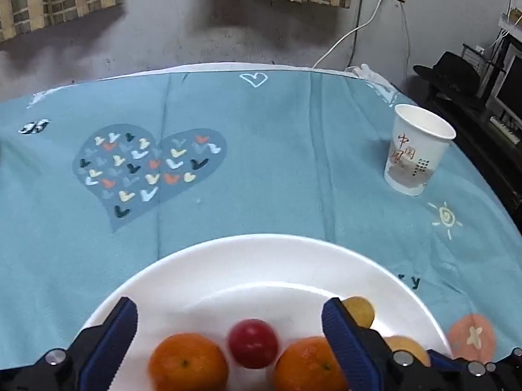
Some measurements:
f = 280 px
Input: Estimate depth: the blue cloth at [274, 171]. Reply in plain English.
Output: Seen from the camera, the blue cloth at [274, 171] lies at a depth of 276 millimeters.
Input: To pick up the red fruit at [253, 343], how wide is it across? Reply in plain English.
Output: The red fruit at [253, 343] is approximately 31 millimeters in width.
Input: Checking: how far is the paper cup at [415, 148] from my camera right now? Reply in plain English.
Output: The z-distance from the camera to the paper cup at [415, 148] is 226 millimeters.
